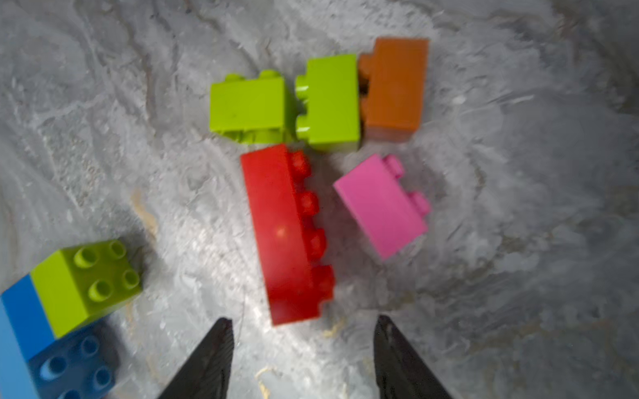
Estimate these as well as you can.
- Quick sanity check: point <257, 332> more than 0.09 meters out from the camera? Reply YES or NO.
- YES
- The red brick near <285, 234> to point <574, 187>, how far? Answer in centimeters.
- about 12.3 centimeters
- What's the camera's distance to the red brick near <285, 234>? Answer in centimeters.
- about 10.7 centimeters
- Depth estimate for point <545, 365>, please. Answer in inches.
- about 4.9 inches
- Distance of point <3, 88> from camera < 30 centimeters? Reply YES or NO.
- YES
